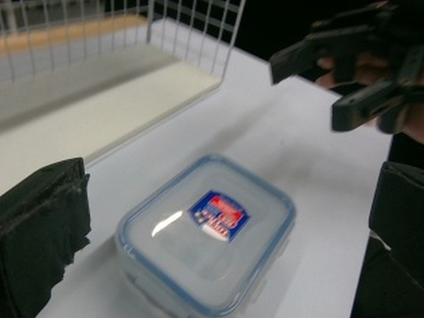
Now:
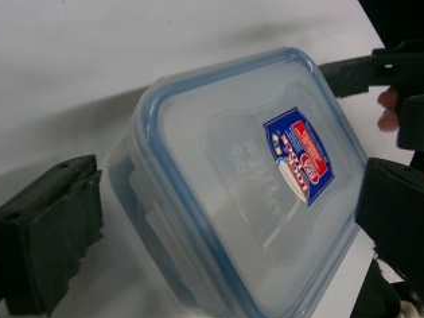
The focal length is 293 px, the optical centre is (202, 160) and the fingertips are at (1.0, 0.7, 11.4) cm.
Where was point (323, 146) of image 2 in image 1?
[238, 202]
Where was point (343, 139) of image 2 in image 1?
[258, 190]
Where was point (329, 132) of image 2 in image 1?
[242, 191]
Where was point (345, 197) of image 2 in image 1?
[264, 225]
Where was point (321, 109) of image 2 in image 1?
[232, 181]
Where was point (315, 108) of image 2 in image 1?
[227, 182]
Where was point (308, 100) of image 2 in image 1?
[221, 180]
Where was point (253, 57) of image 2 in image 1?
[176, 176]
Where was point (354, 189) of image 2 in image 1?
[272, 218]
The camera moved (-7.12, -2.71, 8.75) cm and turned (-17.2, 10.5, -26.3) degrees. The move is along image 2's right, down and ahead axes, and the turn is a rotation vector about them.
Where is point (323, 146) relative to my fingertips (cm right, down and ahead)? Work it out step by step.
In image 1: (238, 202)
Lens distortion: small
Without the rotation = (238, 202) rotated by (17.2, -10.5, 26.3) degrees = (183, 116)
Disparity in x = 183 − 323 = -140 px
Pixels from centre = 183 − 202 = -19 px
Depth = (focal length × move right − pixels from centre × move ahead) / disparity = (293 × (-7.12) − (-19) × 8.75) / (-140) = (-2086.16 − (-166.25)) / (-140) = -1919.91 / (-140) = 13.7 cm
Right of the camera = (x − centre x) × depth / focal length = (323 − 202) × 13.7 / 293 = 5.7 cm
Down from the camera = (y − centre y) × depth / focal length = (146 − 160) × 13.7 / 293 = -0.7 cm
From the fingertips = (right, down, depth) − fingertips = (5.7, -0.7, 13.7) − (1.0, 0.7, 11.4) = (4.7, -1.4, 2.3) cm
If I closed now, would that point be between the fingertips? no
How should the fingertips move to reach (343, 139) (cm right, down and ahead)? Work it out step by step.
In image 1: (258, 190)
Lens distortion: small
Without the rotation = (258, 190) rotated by (17.2, -10.5, 26.3) degrees = (206, 114)
Disparity in x = 206 − 343 = -137 px
Pixels from centre = 206 − 202 = 4 px
Depth = (focal length × move right − pixels from centre × move ahead) / disparity = (293 × (-7.12) − 4 × 8.75) / (-137) = (-2086.16 − 35) / (-137) = -2121.16 / (-137) = 15.5 cm
Right of the camera = (x − centre x) × depth / focal length = (343 − 202) × 15.5 / 293 = 7.5 cm
Down from the camera = (y − centre y) × depth / focal length = (139 − 160) × 15.5 / 293 = -1.1 cm
From the fingertips = (right, down, depth) − fingertips = (7.5, -1.1, 15.5) − (1.0, 0.7, 11.4) = (6.5, -1.8, 4.1) cm
If I closed now, would that point be between the fingertips? no
